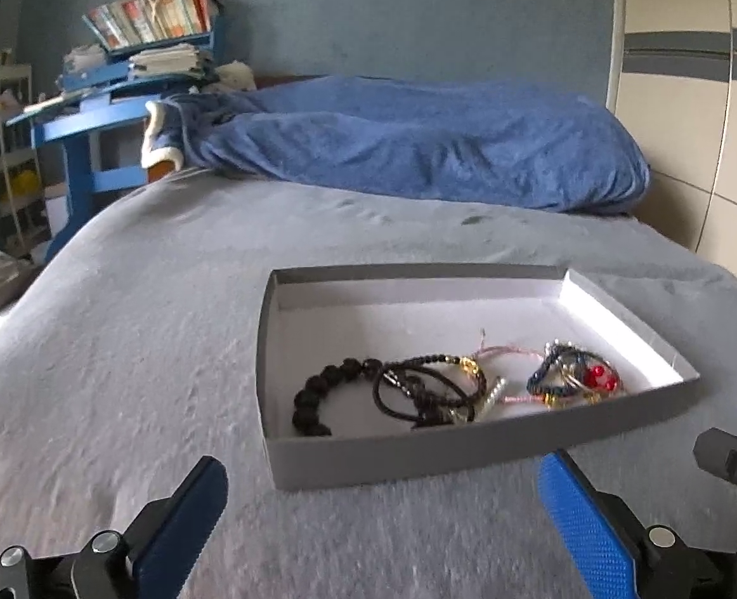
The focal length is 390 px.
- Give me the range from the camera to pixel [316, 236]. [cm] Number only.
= 51.6
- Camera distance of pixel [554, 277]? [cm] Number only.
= 36.5
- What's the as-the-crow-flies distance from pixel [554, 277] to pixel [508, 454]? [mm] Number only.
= 240
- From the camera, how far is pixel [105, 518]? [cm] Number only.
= 13.4
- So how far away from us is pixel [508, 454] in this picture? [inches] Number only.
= 7.1
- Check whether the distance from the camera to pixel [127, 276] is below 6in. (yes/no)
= No.
